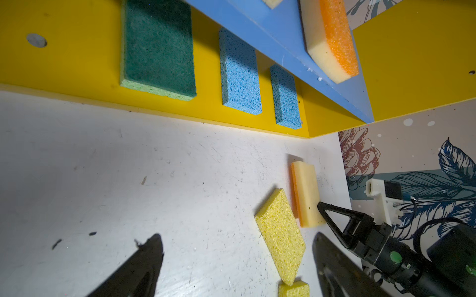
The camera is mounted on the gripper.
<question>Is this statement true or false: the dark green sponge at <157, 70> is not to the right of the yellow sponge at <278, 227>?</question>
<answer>true</answer>
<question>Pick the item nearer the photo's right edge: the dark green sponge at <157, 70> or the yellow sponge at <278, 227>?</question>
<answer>the yellow sponge</answer>
